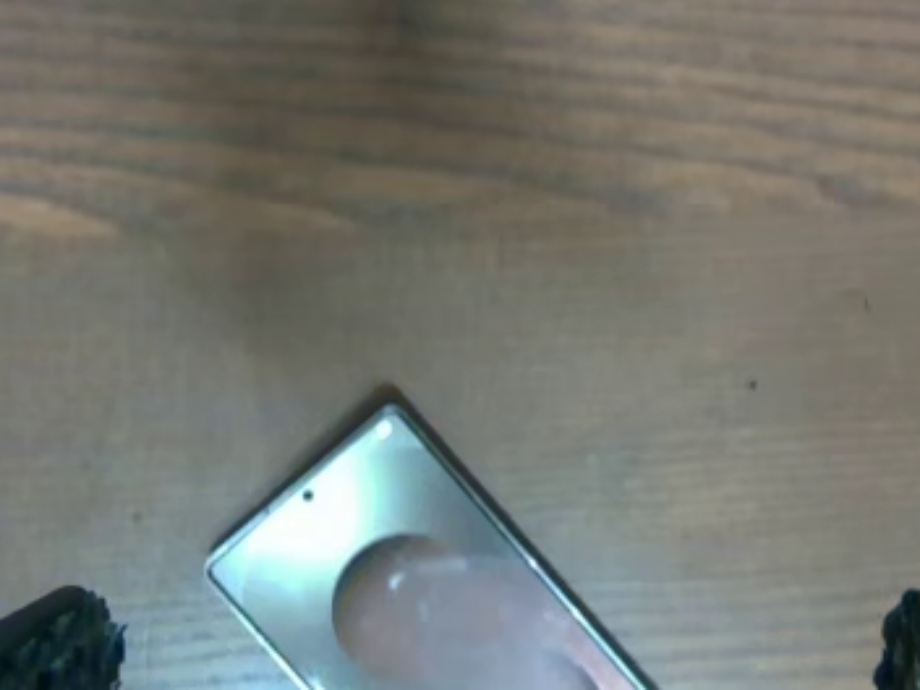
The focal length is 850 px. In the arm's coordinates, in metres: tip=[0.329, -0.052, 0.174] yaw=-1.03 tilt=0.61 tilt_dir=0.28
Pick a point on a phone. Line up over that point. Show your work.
Phone: pixel (380, 576)
Spot straight below the gripper: (403, 522)
Offset right in the image ≈ -0.007 m
Offset up in the image ≈ -0.016 m
Image right, in the arm's axes = (cos(yaw), sin(yaw)) = (cos(-1.03), sin(-1.03)) = (0.515, -0.857)
Image up, in the arm's axes = (-sin(yaw), cos(yaw)) = (0.857, 0.515)
Move = offset right · image right + offset up · image up = -0.007 · (0.515, -0.857) + (-0.016) · (0.857, 0.515) = (-0.017, -0.002) m
Target = tip + move = (0.329, -0.052) + (-0.017, -0.002) = (0.312, -0.054) m
Length of the move = √((-0.017)² + (-0.002)²) = 0.017 m
Lined up before moving (within 0.02 m)? 0.017 < 0.02, so yes
